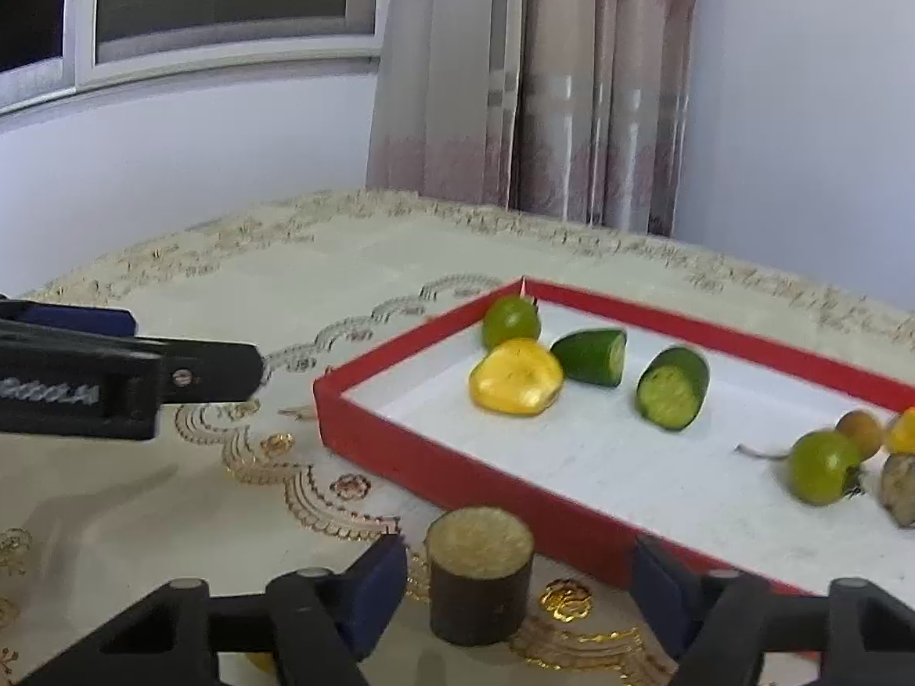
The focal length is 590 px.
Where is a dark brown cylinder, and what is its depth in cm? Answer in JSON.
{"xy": [480, 552], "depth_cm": 17.3}
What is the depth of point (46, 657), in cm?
14.2
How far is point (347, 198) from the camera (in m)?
0.721
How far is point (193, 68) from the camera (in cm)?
75.5
